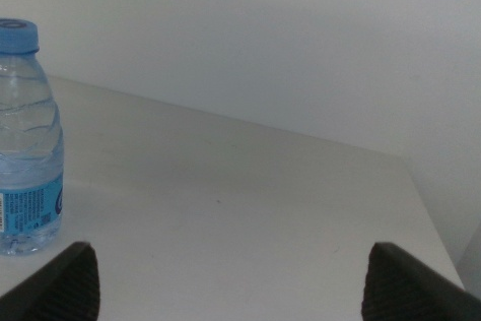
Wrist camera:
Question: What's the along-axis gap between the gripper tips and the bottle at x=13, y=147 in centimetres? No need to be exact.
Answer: 19 centimeters.

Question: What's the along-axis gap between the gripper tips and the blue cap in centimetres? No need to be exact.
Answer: 19 centimeters.

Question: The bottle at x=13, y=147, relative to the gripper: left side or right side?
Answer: Left.

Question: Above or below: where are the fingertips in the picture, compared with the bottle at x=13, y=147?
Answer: Below.

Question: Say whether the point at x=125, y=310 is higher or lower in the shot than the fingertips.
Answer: Lower.

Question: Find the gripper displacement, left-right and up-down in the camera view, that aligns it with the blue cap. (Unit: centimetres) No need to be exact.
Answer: Left by 13 centimeters / up by 4 centimeters.

